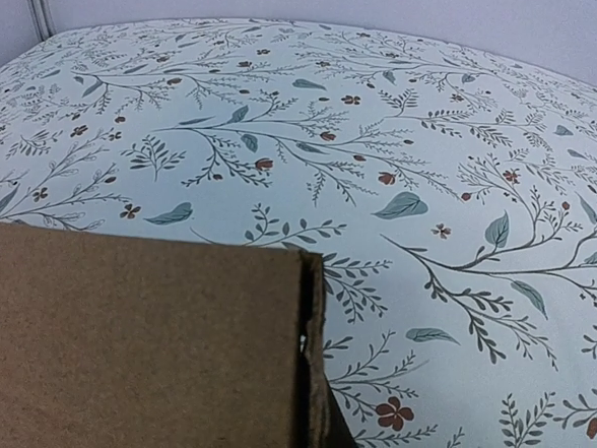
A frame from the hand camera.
sideways and up-down TCP shift to the floral cloth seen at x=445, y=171 ... Right: 4.0 inches, up: 0.6 inches.
approach-axis distance from the jaw tips to the floral cloth ... 5.5 inches.
